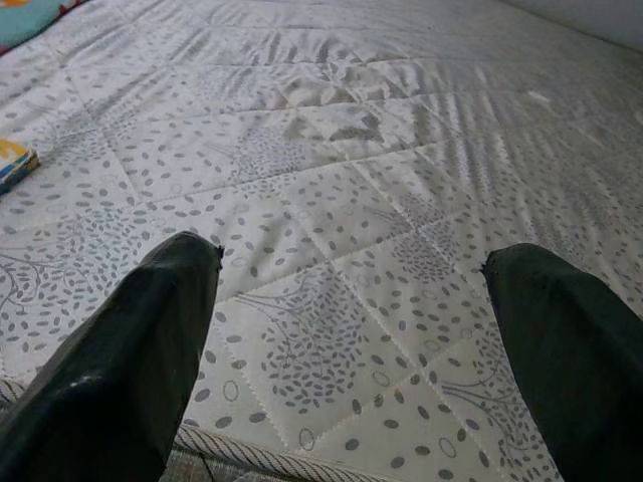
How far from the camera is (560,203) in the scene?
1.574 ft

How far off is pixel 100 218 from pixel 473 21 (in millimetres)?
976

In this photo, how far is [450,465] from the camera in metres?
0.235

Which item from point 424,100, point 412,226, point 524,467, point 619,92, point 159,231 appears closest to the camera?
point 524,467

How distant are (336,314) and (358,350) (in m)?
0.029

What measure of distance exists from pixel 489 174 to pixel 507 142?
109 millimetres

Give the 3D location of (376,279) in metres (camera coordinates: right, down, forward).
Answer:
(0.042, 0.032, 0.315)

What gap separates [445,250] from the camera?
360 millimetres

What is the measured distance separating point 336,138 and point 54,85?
0.869ft

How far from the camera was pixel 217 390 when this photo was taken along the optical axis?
0.745 feet

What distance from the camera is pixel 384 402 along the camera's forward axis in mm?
249

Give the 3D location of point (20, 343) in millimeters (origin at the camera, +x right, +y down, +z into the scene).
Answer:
(-158, 56, 215)

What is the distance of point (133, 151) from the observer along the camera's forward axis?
33.6 cm

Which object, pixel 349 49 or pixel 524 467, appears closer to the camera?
pixel 524 467

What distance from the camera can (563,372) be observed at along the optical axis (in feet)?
0.237

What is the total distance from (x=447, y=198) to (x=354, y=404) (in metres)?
0.249

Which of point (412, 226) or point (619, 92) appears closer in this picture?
point (412, 226)

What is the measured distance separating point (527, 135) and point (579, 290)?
0.603 m

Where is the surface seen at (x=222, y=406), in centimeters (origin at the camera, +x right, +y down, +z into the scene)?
(-5.3, 9.1, 22.2)

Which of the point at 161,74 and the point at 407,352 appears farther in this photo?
the point at 161,74

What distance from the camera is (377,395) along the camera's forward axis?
0.251m

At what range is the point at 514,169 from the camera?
0.505 meters

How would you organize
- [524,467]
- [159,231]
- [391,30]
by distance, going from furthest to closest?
[391,30] → [159,231] → [524,467]
